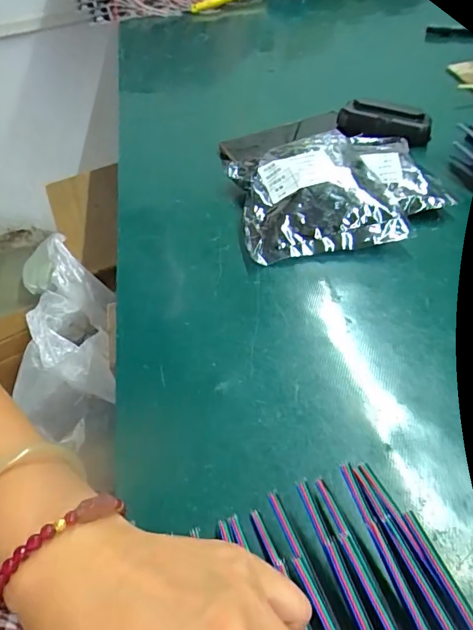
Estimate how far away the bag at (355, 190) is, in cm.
45.1
